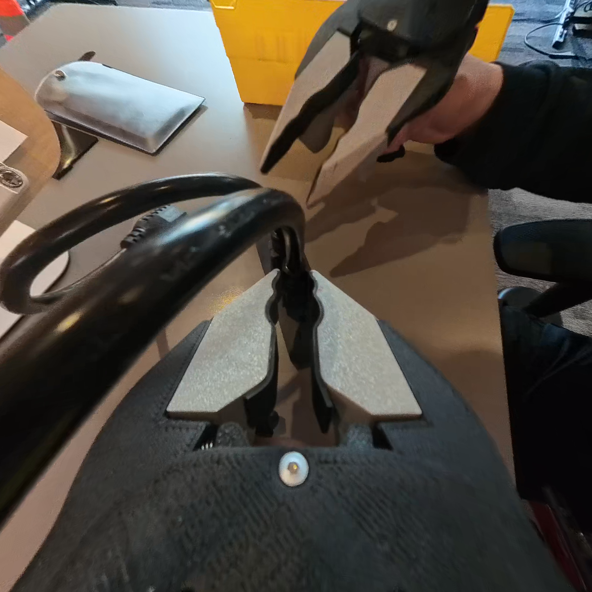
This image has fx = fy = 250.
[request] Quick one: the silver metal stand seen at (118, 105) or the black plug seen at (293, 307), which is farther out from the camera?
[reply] the silver metal stand
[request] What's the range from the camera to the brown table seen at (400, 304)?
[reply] about 21.9 centimetres
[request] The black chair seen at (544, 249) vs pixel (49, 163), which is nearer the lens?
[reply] pixel (49, 163)
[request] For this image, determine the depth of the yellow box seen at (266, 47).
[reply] about 26.8 centimetres
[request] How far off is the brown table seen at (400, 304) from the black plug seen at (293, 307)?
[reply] about 11.7 centimetres
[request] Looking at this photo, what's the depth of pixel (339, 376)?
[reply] about 7.3 centimetres
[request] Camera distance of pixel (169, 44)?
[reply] about 40.3 centimetres
